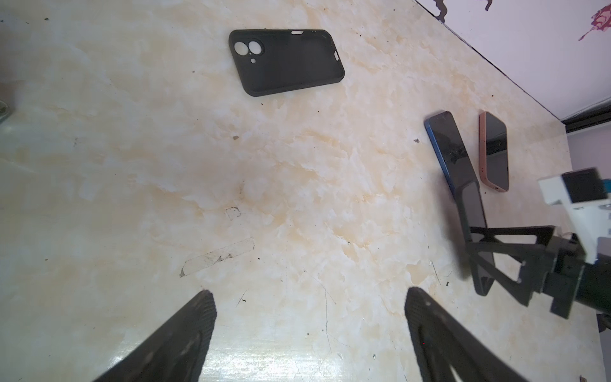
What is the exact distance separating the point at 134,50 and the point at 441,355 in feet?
1.039

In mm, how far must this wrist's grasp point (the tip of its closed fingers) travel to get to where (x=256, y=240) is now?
142

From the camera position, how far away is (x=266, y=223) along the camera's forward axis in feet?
0.761

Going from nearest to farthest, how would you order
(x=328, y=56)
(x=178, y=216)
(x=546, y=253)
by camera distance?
(x=178, y=216) → (x=546, y=253) → (x=328, y=56)

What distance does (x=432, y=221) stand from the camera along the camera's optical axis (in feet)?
1.089

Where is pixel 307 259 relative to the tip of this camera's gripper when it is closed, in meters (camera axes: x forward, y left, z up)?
(0.148, 0.001, -0.031)

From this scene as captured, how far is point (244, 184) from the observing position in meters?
0.231

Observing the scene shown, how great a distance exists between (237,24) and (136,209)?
0.747 ft

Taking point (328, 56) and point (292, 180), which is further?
point (328, 56)

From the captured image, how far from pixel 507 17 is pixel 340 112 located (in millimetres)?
489

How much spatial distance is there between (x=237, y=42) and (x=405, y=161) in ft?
0.918

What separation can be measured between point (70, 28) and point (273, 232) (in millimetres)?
260

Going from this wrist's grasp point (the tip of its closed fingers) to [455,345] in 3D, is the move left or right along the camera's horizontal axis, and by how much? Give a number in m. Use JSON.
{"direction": "right", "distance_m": 0.045}

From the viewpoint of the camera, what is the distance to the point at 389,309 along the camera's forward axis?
0.890 ft

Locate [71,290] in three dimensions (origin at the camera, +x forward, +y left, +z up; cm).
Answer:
(16.4, 18.3, -7.8)

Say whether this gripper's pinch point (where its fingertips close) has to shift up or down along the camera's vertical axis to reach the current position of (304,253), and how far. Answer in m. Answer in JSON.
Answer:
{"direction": "down", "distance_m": 0.024}

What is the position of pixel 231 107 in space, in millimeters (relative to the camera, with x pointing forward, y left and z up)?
(242, 88, 79)

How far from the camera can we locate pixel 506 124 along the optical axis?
1.587 feet

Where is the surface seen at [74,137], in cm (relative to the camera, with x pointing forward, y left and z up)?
(18.2, 20.0, 3.5)

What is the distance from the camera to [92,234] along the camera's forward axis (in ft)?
0.575

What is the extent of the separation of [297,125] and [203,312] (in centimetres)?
22.0

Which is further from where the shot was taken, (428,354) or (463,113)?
(463,113)

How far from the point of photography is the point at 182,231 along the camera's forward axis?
20.0 cm

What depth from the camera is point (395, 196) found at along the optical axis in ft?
1.022

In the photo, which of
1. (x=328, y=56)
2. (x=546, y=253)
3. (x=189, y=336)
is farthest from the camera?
(x=328, y=56)

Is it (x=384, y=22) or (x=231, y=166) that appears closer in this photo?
(x=231, y=166)

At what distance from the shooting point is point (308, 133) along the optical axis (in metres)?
0.275
